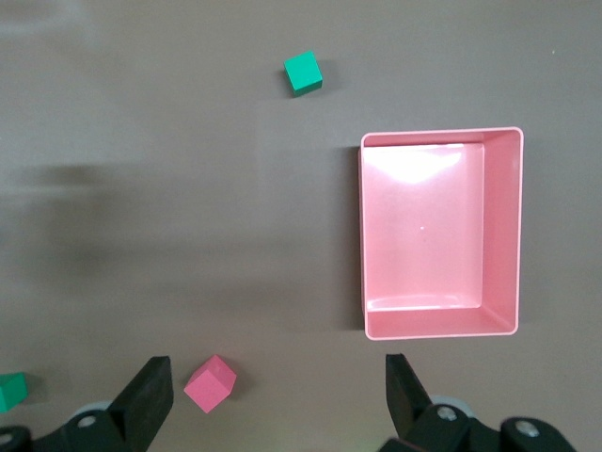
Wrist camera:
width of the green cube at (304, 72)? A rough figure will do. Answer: around 0.05 m
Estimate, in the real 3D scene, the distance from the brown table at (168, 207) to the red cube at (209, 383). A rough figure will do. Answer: around 0.32 m
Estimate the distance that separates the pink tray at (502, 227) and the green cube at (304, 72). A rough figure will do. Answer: around 0.41 m
